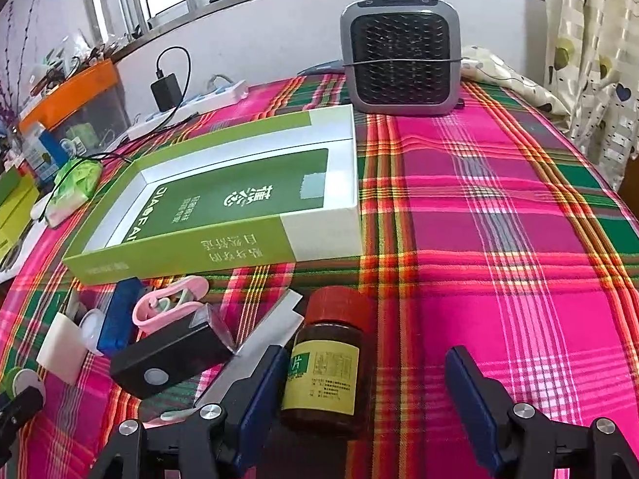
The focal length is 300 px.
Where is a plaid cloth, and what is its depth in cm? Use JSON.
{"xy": [500, 246], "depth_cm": 15.9}
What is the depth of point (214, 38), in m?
0.443
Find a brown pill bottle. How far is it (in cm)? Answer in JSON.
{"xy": [326, 398], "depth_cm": 9.3}
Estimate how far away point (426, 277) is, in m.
0.150
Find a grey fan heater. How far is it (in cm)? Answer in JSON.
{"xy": [400, 43], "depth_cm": 21.6}
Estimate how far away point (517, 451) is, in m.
0.060
